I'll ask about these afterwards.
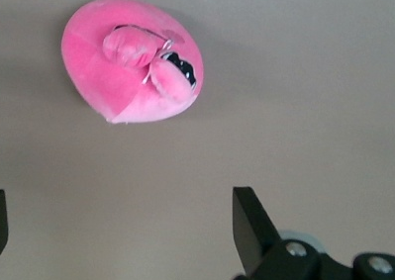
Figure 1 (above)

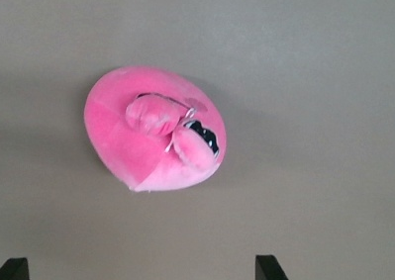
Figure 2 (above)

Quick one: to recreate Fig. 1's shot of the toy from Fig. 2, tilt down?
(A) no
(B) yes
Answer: (B) yes
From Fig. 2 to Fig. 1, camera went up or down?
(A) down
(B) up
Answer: (A) down
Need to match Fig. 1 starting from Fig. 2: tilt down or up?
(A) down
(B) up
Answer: (A) down
